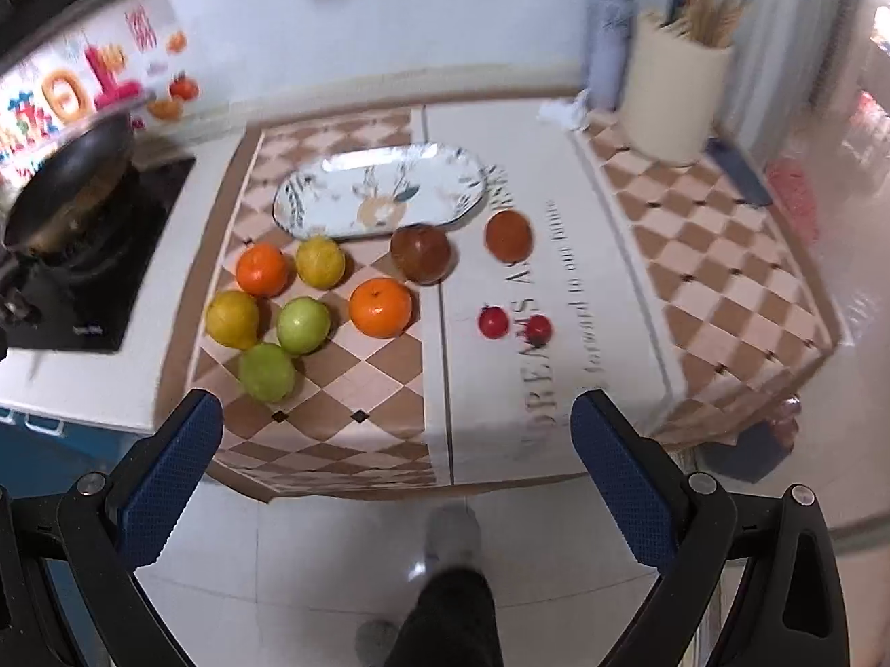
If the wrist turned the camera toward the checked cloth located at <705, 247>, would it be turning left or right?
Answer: Right.
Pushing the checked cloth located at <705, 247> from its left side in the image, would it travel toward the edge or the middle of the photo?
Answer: The edge.
